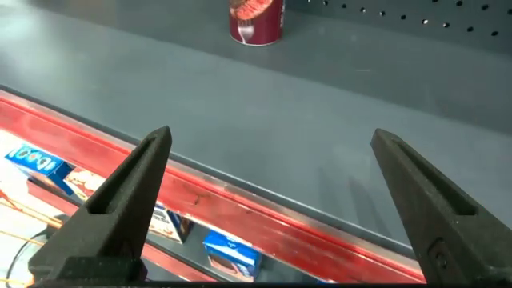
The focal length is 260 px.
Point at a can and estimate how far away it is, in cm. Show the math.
Location: (257, 15)
Opposite edges: (230, 22), (282, 22)
Size in pixels = 282 - 230 = 52 px
Physical size ≈ 5.6 cm
Distance from the camera = focal length * physical size / size in pixels = 260 * 5.6 / 52 = 28.0 cm
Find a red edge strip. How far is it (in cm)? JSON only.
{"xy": [337, 261], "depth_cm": 15.4}
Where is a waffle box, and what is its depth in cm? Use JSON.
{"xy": [234, 257], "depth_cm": 40.9}
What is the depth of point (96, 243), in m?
0.065
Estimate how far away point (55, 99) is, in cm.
22.2
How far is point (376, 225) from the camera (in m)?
0.149
